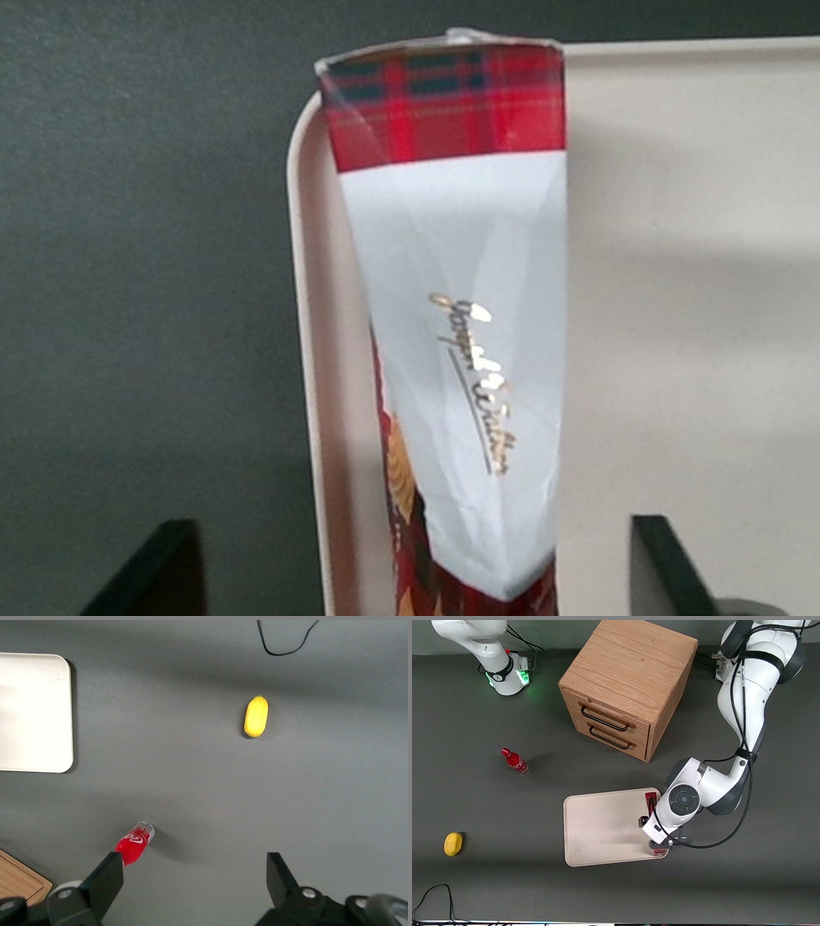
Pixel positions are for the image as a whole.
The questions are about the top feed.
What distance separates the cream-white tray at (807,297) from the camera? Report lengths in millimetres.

230 mm.

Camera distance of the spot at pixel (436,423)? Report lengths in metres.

0.118 m.

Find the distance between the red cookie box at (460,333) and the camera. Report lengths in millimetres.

115 mm.

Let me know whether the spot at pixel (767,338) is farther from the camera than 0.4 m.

No.

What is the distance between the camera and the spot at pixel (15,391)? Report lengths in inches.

9.4 in.

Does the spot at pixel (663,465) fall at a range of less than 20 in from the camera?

Yes.

